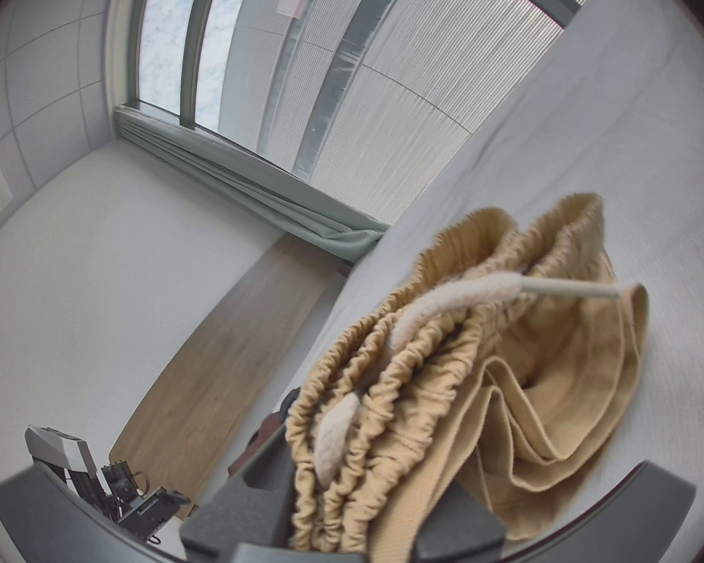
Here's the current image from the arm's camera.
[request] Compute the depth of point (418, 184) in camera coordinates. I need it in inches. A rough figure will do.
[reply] 38
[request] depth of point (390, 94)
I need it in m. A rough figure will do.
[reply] 0.74
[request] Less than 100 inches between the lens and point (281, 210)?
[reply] Yes
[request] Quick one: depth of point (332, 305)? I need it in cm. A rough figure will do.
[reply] 117
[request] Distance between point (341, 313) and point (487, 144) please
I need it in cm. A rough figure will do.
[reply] 67
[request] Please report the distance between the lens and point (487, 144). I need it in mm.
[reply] 420
